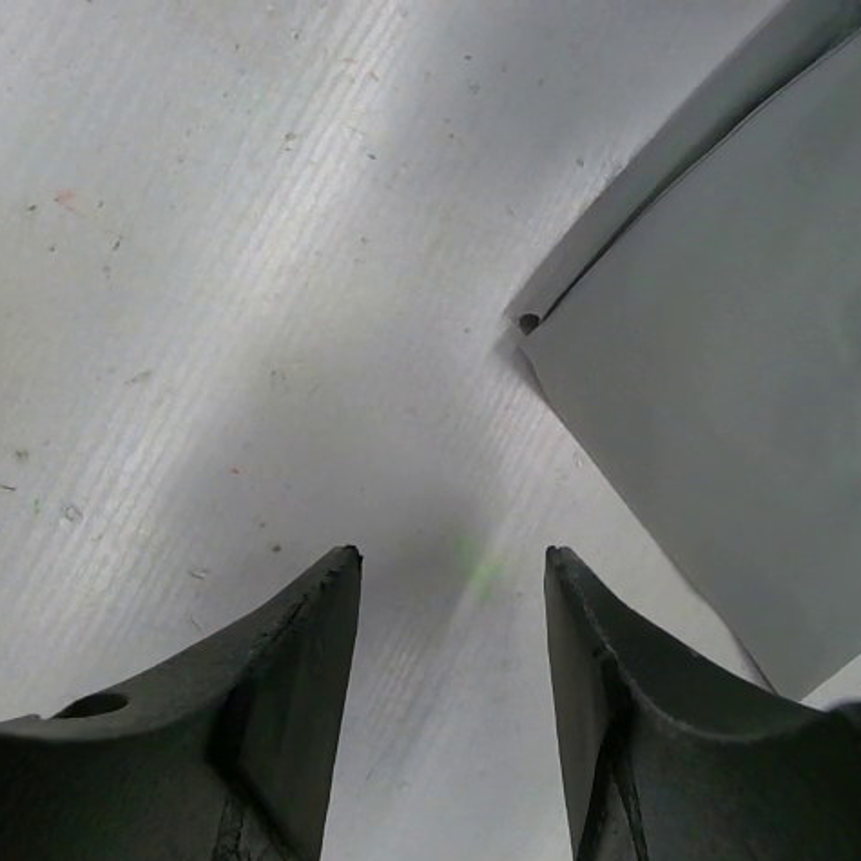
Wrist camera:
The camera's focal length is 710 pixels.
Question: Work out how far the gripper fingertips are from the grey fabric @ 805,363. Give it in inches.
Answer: 4.5 inches.

